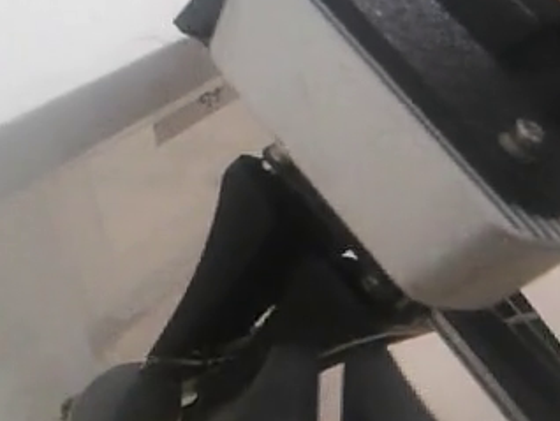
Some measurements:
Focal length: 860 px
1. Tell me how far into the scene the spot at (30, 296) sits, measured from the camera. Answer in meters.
0.220
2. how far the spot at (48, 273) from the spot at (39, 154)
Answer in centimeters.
3.3
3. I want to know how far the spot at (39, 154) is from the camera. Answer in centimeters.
21.0
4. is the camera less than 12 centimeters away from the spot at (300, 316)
no
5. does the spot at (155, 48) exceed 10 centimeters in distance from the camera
yes
